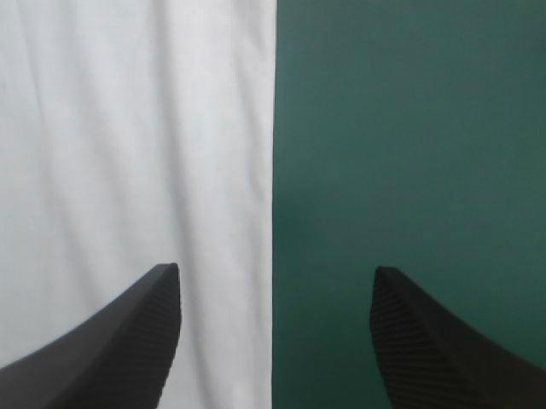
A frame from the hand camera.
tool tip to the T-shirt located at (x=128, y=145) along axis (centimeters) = 12
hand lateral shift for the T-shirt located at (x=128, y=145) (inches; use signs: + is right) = -3
